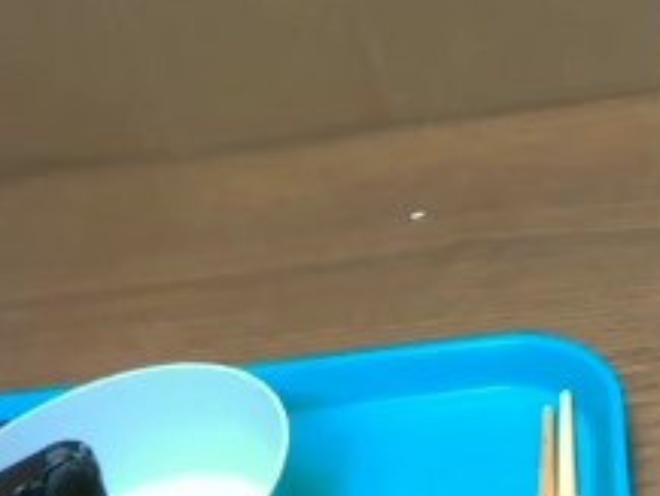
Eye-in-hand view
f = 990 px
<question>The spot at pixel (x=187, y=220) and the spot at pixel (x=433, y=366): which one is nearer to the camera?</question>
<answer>The spot at pixel (x=433, y=366).</answer>
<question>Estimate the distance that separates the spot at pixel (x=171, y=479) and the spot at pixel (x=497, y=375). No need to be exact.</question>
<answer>The distance is about 0.13 m.</answer>
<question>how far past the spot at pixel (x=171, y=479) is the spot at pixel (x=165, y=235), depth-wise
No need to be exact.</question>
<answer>The spot at pixel (x=165, y=235) sits 0.20 m further back.</answer>
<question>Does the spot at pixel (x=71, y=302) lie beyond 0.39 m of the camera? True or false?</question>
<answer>True</answer>
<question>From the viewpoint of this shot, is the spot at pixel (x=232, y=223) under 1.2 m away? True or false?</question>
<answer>True</answer>
